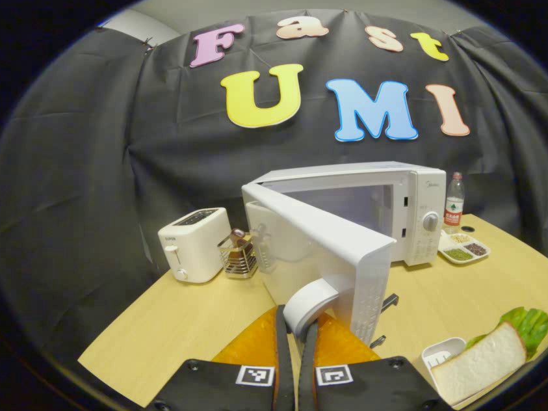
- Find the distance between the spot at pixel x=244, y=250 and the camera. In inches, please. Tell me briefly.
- The estimated depth of the spot at pixel x=244, y=250 from the camera is 20.6 inches.
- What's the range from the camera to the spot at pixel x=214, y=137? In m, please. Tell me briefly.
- The distance between the lens and the spot at pixel x=214, y=137 is 0.773 metres.
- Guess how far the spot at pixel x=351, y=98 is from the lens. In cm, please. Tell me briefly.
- Seen from the camera, the spot at pixel x=351, y=98 lies at a depth of 69.0 centimetres.
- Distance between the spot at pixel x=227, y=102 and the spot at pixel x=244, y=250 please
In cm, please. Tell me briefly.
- Between the spot at pixel x=227, y=102 and the spot at pixel x=244, y=250, the distance is 66.6 centimetres.
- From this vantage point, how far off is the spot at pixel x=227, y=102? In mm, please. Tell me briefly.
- The spot at pixel x=227, y=102 lies at roughly 748 millimetres from the camera.
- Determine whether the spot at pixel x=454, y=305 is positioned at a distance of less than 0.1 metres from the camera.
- no
